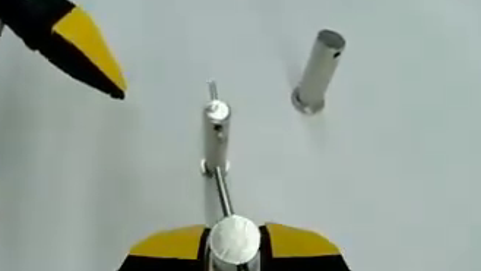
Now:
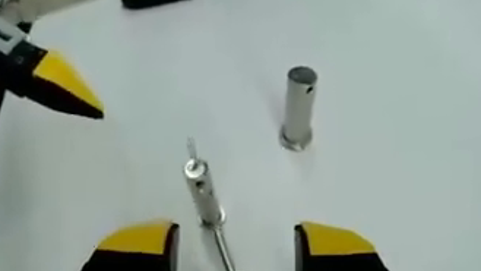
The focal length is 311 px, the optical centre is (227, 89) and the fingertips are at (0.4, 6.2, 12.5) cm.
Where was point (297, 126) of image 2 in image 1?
[313, 90]
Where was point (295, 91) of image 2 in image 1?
[321, 54]
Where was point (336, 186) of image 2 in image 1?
[342, 157]
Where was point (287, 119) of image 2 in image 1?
[303, 81]
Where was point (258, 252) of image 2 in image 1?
[258, 208]
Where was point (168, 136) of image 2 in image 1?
[181, 78]
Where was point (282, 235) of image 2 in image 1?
[283, 196]
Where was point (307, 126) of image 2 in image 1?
[322, 93]
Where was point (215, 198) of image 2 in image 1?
[226, 145]
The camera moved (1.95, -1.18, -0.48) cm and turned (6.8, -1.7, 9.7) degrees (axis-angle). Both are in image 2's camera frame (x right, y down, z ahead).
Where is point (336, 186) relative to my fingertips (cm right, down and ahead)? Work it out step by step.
Same point in image 1: (342, 157)
Lens distortion: noticeable, but triangulation still works here
Without the rotation = (342, 157) rotated by (-6.8, 1.7, -9.7) degrees = (370, 175)
Shift in x = 370 − 336 = 34 px
Pixels from centre = 370 − 227 = 143 px
Depth = (focal length × move right − pixels from centre × move ahead) / shift = (311 × 1.95 − 143 × (-0.48)) / 34 = (606.45 − (-68.64)) / 34 = 675.09 / 34 = 19.9 cm
Right of the camera ≈ 7.6 cm
Down from the camera ≈ 6.7 cm
Offset = (right, down, depth) − fingertips = (7.6, 6.7, 19.9) − (0.4, 6.2, 12.5) = (7.2, 0.5, 7.4) cm
Between the fingers? no
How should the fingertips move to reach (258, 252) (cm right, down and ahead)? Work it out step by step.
Same point in image 1: (258, 208)
Lens distortion: noticeable, but triangulation still works here
Without the rotation = (258, 208) rotated by (-6.8, 1.7, -9.7) degrees = (293, 245)
Shift in x = 293 − 258 = 35 px
Pixels from centre = 293 − 227 = 66 px
Depth = (focal length × move right − pixels from centre × move ahead) / shift = (311 × 1.95 − 66 × (-0.48)) / 35 = (606.45 − (-31.68)) / 35 = 638.13 / 35 = 18.2 cm
Right of the camera ≈ 2.0 cm
Down from the camera ≈ 10.6 cm
Offset = (right, down, depth) − fingertips = (2.0, 10.6, 18.2) − (0.4, 6.2, 12.5) = (1.6, 4.4, 5.7) cm
Between the fingers? no
